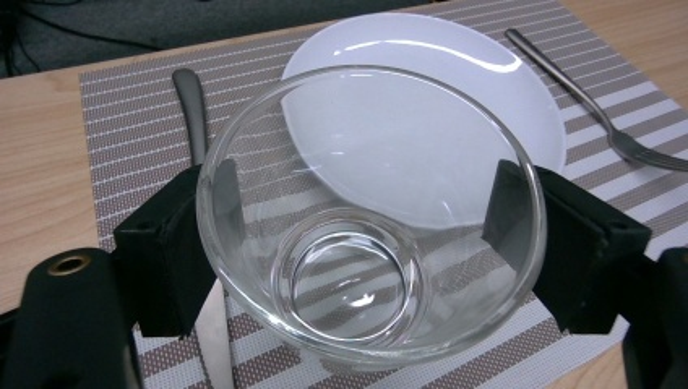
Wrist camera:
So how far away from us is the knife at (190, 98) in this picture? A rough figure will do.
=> 24 cm
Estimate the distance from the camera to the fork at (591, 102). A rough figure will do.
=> 29 cm
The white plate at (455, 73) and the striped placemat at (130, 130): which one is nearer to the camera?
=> the striped placemat
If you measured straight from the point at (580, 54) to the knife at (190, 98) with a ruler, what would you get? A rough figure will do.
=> 35 cm
